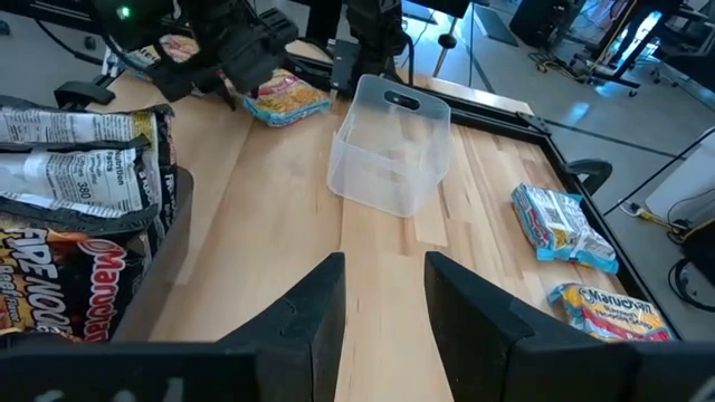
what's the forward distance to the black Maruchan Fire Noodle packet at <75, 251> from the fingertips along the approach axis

Approximately 0.09 m.

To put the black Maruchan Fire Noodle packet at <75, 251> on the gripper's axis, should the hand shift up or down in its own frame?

Down.

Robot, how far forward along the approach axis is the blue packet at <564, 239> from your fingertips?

Approximately 0.32 m.

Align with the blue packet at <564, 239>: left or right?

Right.

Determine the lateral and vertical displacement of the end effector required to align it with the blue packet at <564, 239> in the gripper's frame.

Right 0.26 m; down 0.15 m.

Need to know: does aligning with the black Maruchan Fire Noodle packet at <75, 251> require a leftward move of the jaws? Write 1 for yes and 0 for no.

1

